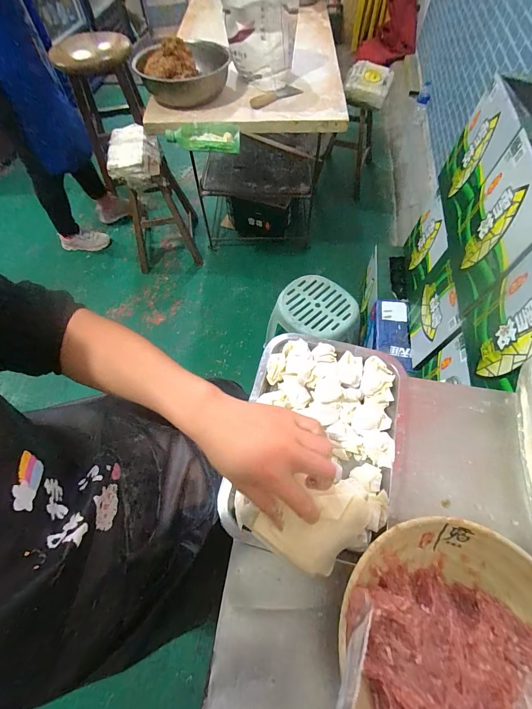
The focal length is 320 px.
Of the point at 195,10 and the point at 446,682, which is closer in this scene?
the point at 446,682

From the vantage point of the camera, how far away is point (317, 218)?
1.736m

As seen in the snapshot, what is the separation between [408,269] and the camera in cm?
115.2

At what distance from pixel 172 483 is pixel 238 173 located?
1.550 m

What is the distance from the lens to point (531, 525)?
343mm

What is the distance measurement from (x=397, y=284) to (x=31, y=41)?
153.0 centimetres

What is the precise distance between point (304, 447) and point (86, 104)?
208.5 cm

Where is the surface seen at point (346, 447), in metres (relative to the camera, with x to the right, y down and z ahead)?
(0.091, 0.104, 0.355)

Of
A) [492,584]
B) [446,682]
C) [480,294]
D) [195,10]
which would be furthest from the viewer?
[195,10]

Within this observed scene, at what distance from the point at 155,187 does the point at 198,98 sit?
432mm

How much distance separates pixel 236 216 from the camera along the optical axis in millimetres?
1748

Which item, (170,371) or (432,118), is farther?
(432,118)

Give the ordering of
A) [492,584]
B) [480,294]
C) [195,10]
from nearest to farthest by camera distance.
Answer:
[492,584], [480,294], [195,10]

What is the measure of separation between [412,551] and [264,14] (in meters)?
1.393

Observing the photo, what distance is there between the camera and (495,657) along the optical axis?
0.816ft

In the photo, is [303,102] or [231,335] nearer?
[303,102]

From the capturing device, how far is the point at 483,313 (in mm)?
651

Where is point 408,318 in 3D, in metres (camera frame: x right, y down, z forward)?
(0.483, -0.123, 1.075)

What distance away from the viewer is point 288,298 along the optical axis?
109.9cm

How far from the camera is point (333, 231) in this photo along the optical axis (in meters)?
1.779

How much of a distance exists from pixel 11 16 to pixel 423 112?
6.684 ft

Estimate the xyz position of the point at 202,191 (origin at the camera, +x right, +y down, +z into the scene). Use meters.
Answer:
(-0.290, -0.742, 1.439)

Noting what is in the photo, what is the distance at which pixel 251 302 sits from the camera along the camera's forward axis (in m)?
1.515
